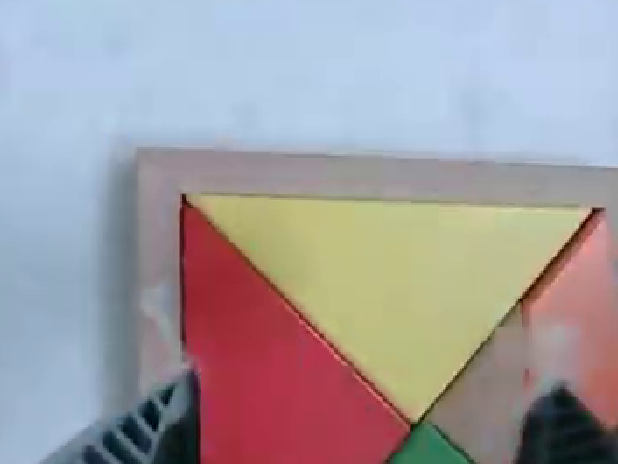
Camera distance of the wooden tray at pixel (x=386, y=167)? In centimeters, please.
around 17.4 cm
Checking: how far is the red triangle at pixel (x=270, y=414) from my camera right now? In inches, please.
around 6.2 in
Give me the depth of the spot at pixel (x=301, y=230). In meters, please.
around 0.165 m
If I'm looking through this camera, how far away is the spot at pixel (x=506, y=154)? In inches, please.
around 7.7 in
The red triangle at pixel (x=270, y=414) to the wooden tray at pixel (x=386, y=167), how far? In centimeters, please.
around 5.8 cm
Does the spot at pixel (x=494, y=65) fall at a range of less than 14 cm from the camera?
no
